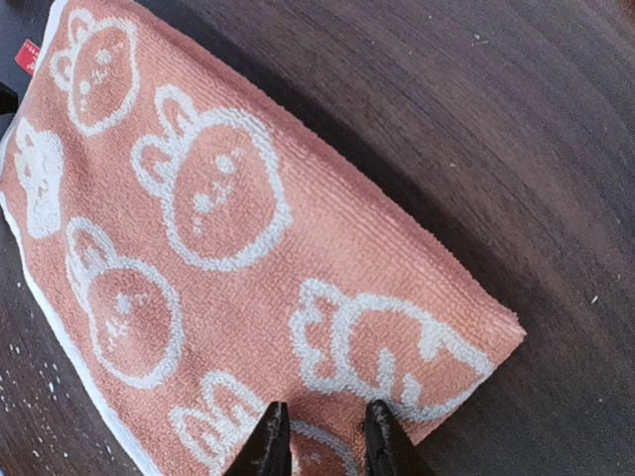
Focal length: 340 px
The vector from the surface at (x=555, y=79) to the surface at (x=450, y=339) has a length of 9.7 centimetres.
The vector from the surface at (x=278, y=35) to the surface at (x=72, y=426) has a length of 21.3 centimetres.
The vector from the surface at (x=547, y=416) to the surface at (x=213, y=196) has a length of 13.0 centimetres.
